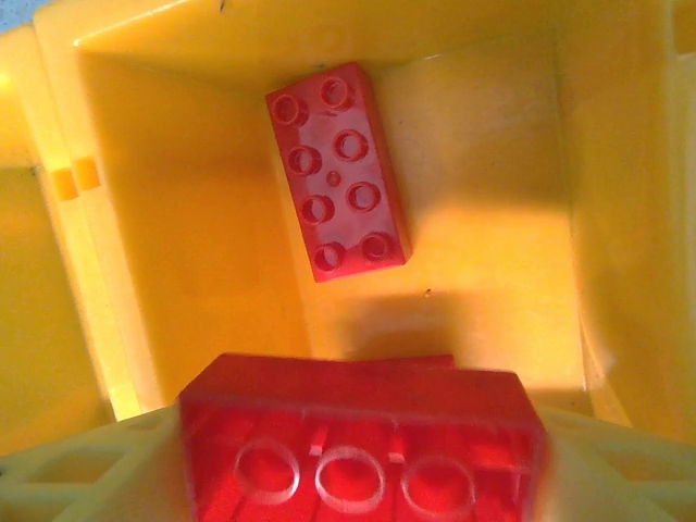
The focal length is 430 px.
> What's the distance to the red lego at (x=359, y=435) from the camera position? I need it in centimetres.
It's about 7.2 cm away.
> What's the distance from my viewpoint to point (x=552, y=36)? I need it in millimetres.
Looks like 122 mm.
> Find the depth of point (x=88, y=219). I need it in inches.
That's 3.7 in.
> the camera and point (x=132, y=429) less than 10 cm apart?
Yes.
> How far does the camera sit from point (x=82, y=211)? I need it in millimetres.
It's about 94 mm away.
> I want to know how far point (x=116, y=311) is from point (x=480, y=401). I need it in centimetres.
It comes to 8.1 cm.
